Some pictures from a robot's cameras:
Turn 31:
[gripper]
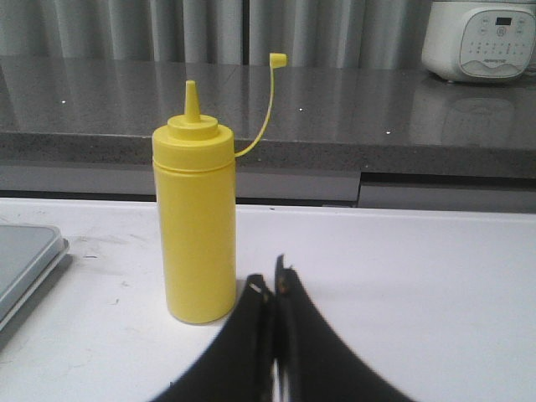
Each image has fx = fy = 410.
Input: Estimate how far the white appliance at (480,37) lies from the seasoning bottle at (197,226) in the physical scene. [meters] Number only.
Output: 0.731
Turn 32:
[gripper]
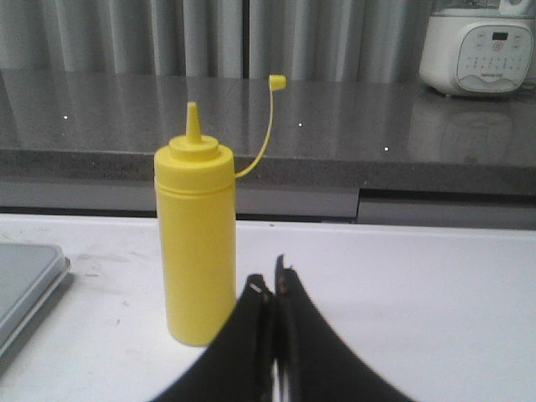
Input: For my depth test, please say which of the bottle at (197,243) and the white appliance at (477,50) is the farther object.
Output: white appliance
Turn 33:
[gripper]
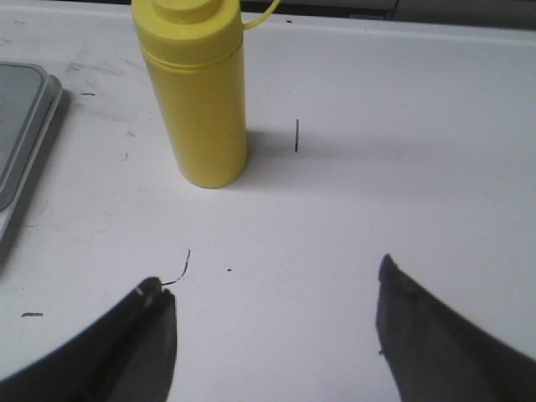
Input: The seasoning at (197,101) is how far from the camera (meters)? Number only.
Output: 0.260
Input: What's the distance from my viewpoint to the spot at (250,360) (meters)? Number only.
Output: 0.294
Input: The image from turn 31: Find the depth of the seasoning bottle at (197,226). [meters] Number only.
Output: 0.314
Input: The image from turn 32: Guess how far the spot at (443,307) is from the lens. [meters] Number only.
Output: 0.413
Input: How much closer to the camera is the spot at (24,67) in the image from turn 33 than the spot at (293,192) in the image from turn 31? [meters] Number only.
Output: 0.192
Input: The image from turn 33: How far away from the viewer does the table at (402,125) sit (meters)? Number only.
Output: 0.398
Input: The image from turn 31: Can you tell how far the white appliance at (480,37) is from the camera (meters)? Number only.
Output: 0.787
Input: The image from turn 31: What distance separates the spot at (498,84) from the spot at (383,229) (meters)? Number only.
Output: 0.589
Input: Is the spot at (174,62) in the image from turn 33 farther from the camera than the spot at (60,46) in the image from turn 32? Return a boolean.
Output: false
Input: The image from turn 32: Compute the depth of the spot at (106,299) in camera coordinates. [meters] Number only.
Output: 0.409
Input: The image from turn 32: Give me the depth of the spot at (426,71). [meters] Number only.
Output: 0.895
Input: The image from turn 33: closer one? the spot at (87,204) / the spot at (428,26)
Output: spot at (87,204)
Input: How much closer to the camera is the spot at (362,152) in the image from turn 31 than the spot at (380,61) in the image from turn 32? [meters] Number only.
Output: 0.582
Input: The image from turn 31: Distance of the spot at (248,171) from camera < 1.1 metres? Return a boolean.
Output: true
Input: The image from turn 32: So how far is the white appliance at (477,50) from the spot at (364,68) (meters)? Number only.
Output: 0.349
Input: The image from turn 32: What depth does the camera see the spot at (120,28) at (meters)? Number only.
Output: 1.051
